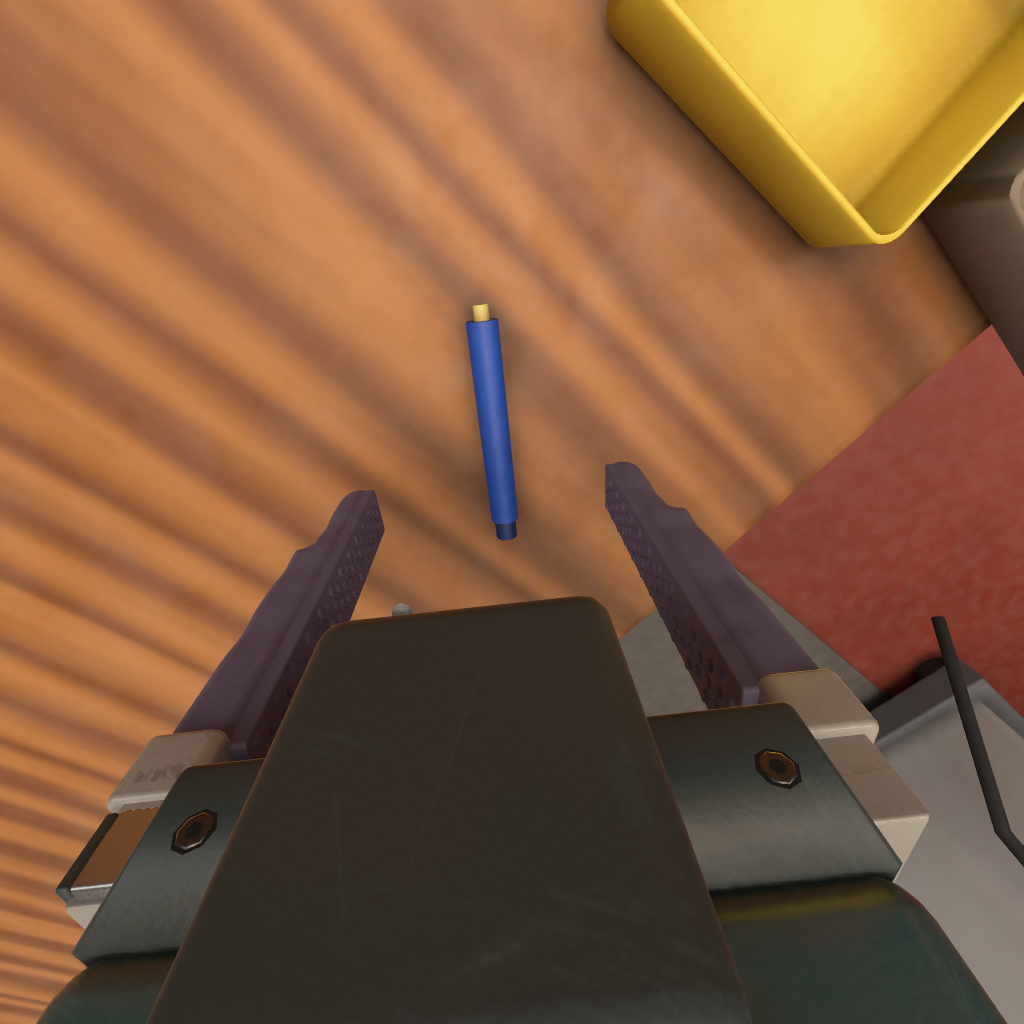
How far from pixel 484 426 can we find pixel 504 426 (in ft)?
0.034

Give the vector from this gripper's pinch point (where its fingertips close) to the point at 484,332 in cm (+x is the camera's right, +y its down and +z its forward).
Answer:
(-0.6, -7.9, 5.1)

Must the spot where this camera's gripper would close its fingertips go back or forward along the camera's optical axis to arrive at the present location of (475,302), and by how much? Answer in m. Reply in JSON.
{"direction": "forward", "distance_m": 0.059}

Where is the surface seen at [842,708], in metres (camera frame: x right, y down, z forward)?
(0.049, 0.029, 0.069)

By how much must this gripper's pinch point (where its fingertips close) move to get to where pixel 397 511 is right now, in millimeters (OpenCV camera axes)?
(-61, 5, 109)

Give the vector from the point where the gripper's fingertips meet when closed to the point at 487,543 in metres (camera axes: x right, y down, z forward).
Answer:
(-0.008, 0.025, 0.123)

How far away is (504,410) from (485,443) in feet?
0.066

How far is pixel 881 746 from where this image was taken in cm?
142.3

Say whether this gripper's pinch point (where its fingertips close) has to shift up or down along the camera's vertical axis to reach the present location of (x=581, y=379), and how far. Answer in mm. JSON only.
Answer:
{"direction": "up", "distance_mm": 65}

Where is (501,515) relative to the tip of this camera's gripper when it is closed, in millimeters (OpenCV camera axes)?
(1, 7, 96)

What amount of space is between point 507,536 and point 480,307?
123mm

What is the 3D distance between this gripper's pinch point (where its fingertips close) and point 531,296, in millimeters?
117

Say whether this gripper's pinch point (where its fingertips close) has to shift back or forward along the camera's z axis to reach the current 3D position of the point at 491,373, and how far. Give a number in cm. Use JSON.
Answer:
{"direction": "forward", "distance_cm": 6.0}

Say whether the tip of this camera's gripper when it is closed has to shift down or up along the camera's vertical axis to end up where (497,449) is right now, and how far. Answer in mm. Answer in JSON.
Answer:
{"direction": "up", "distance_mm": 28}

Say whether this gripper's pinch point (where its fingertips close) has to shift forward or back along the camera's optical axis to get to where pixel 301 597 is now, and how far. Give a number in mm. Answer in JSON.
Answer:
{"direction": "back", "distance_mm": 59}

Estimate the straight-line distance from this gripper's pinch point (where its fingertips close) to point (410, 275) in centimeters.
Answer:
12.5

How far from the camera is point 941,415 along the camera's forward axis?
3.553ft

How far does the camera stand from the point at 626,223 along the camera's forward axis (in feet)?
0.707

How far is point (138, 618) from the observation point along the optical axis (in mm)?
304

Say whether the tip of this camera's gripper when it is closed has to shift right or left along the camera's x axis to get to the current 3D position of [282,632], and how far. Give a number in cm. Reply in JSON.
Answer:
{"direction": "left", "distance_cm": 4.2}
